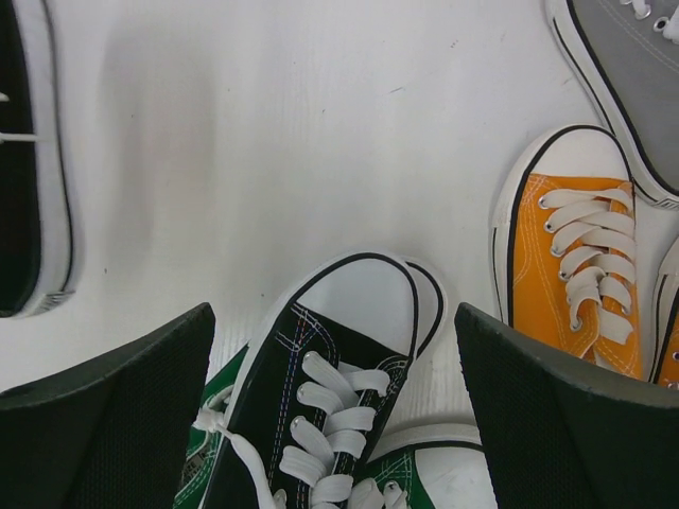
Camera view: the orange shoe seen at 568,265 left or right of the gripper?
right
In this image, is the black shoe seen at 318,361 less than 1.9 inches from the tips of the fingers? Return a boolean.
False
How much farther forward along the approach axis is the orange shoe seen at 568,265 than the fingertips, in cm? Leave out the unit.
7.9
